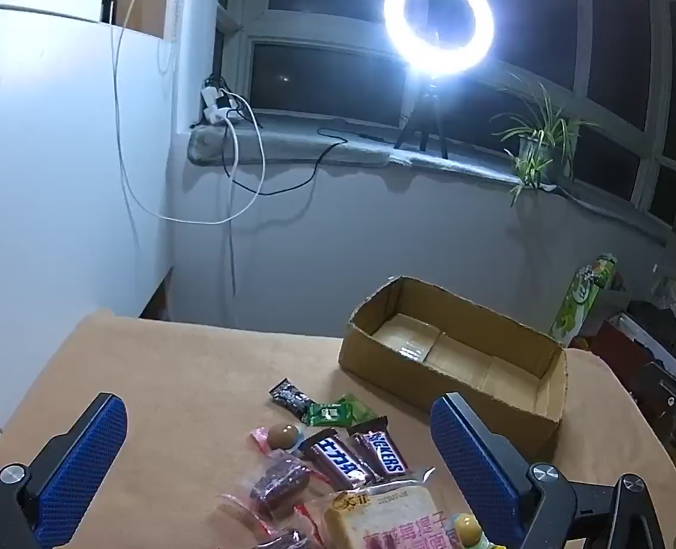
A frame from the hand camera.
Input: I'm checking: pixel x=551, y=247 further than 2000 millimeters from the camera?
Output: nope
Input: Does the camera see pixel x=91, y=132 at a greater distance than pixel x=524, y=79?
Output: nope
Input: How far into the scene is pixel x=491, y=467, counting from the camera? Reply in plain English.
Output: Along the camera's viewing axis, pixel x=491, y=467 is 72 millimeters out.
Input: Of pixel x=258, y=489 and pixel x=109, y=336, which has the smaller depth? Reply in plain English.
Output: Of pixel x=258, y=489 and pixel x=109, y=336, the one in front from the camera's view is pixel x=258, y=489.
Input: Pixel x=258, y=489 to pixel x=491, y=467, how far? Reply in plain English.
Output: distance from pixel x=258, y=489 to pixel x=491, y=467 is roughly 219 millimeters
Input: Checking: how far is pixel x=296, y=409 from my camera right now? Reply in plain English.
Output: Looking through the camera, pixel x=296, y=409 is about 339 millimeters away.
